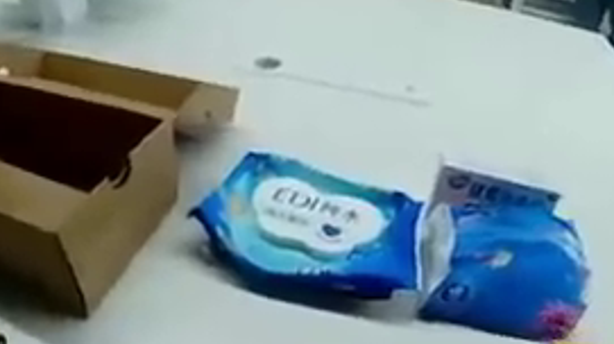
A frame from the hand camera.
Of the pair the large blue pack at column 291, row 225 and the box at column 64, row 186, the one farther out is the box.
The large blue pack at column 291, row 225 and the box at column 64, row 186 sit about 23.2 cm from each other.
